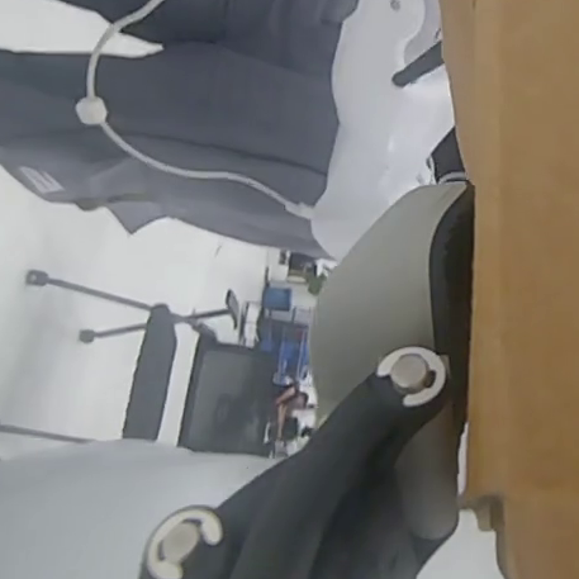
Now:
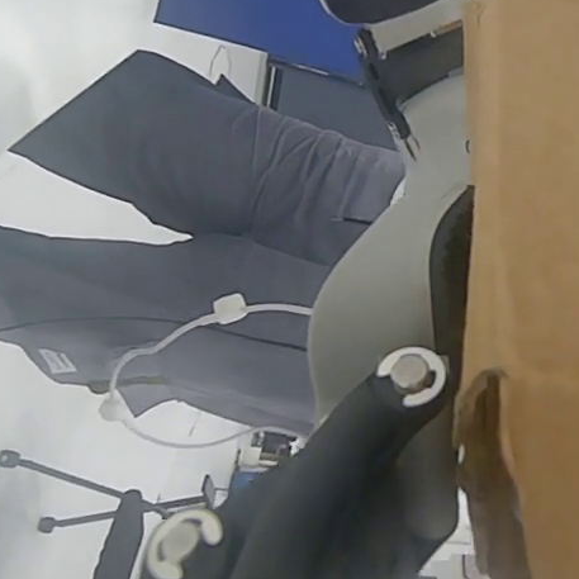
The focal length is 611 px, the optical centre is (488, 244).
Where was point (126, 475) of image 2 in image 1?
[153, 291]
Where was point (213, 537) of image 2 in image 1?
on the gripper
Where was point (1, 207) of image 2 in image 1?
out of view
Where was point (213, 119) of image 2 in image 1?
out of view
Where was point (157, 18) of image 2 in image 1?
out of view
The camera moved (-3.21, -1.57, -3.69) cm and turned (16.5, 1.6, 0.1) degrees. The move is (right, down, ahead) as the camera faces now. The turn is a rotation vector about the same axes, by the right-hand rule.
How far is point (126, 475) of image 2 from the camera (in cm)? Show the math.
In image 1: (153, 291)
Lens distortion: too large to triangulate
Depth by eye ≈ 262.5 cm
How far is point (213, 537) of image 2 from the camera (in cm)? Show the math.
In image 1: it moves with the camera, so can't triangulate
Depth by eye ≈ 7.0 cm
